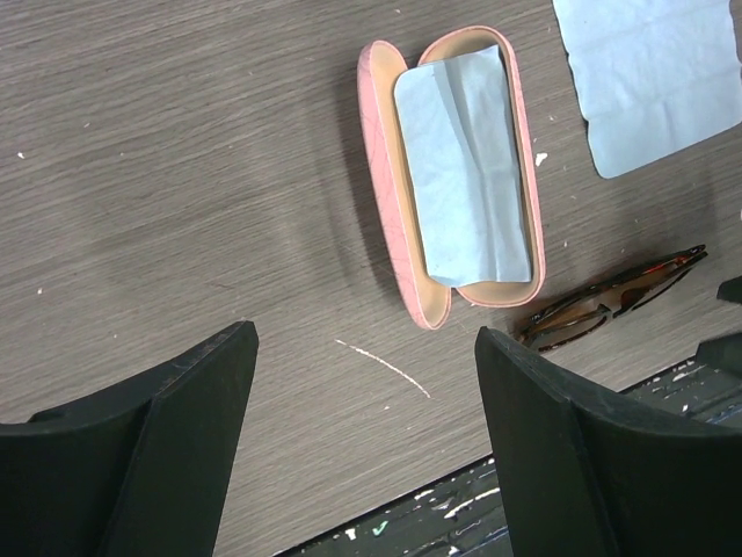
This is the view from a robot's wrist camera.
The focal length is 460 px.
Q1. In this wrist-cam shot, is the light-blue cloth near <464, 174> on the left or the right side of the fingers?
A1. right

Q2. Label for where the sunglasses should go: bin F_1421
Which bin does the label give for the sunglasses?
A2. Bin F_1421

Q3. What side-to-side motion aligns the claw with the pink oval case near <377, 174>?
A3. right: 0.005 m

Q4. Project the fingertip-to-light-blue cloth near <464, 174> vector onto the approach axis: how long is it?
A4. 0.147 m

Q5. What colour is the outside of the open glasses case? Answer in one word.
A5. Pink

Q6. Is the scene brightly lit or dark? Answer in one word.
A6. Bright

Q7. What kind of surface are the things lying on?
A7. They are on a grey, wood-grain surface with some scratches and chips.

